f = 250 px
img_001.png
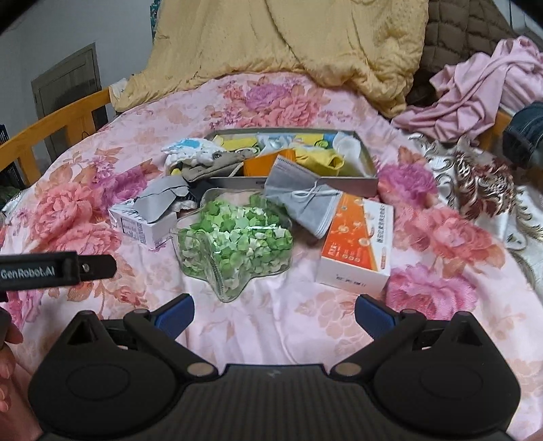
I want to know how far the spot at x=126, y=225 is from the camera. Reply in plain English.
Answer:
As far as I can tell, the spot at x=126, y=225 is 32.2 centimeters from the camera.
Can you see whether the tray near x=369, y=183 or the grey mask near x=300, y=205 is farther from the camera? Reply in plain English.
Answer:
Seen from the camera, of the tray near x=369, y=183 and the grey mask near x=300, y=205 the further one is the tray.
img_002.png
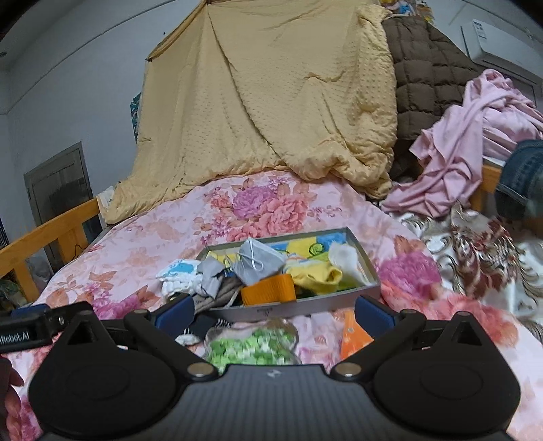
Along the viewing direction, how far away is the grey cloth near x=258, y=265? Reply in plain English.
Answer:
In camera coordinates, the grey cloth near x=258, y=265 has a depth of 40.8 centimeters.
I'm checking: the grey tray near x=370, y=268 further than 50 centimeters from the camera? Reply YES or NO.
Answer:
NO
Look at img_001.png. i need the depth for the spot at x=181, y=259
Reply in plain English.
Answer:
From where the picture was taken, the spot at x=181, y=259 is about 28.9 centimeters away.
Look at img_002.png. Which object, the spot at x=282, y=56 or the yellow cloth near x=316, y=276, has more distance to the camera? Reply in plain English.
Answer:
Depth comparison of the spot at x=282, y=56 and the yellow cloth near x=316, y=276: the farther is the spot at x=282, y=56.
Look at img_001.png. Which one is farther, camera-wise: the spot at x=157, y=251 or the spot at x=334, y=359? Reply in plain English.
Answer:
Depth comparison of the spot at x=157, y=251 and the spot at x=334, y=359: the farther is the spot at x=157, y=251.
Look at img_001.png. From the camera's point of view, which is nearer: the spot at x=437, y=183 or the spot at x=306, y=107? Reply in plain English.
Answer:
Comparing the spot at x=437, y=183 with the spot at x=306, y=107, the nearer to the camera is the spot at x=437, y=183.
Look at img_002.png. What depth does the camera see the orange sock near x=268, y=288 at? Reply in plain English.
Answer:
The orange sock near x=268, y=288 lies at roughly 37.2 centimeters from the camera.
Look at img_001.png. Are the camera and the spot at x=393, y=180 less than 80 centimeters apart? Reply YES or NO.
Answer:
YES
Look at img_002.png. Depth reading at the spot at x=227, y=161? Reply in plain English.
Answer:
The photo places the spot at x=227, y=161 at a depth of 81.6 centimeters.
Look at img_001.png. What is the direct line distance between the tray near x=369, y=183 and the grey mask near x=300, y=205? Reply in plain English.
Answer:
Measured in 3D, the distance from the tray near x=369, y=183 to the grey mask near x=300, y=205 is 14.6 centimeters.
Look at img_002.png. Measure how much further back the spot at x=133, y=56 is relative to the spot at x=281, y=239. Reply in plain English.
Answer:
The difference in camera distance, the spot at x=133, y=56 minus the spot at x=281, y=239, is 41.8 centimeters.
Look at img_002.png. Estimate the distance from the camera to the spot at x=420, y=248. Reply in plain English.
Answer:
The z-distance from the camera to the spot at x=420, y=248 is 41.4 centimeters.
